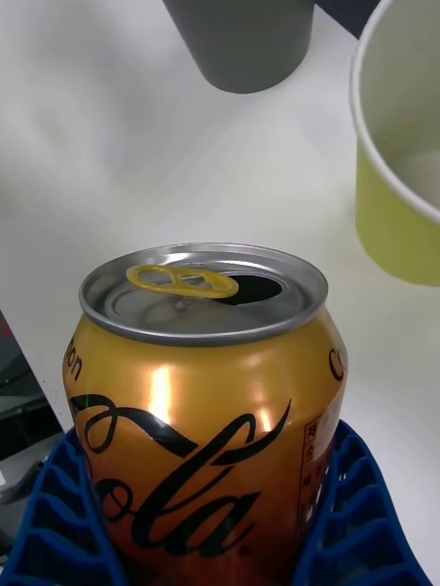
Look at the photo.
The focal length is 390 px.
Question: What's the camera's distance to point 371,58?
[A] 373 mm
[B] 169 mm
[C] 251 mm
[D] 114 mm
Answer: C

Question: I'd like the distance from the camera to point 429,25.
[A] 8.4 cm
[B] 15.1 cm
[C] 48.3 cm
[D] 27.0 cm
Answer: D

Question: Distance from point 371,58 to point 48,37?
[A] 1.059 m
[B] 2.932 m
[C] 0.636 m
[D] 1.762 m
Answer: C

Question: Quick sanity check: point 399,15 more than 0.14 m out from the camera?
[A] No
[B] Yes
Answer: B

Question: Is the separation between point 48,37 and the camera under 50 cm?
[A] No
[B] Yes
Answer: A

